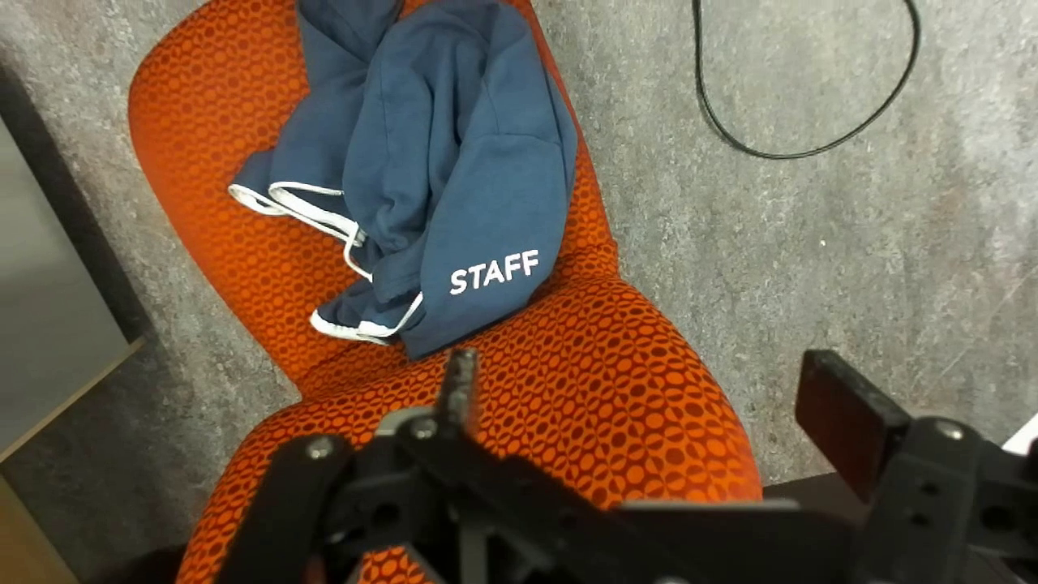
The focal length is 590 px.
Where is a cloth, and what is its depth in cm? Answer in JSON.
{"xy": [419, 163], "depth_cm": 62.3}
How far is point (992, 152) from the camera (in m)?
1.218
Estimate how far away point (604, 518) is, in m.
0.086
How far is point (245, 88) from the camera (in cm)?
68.5
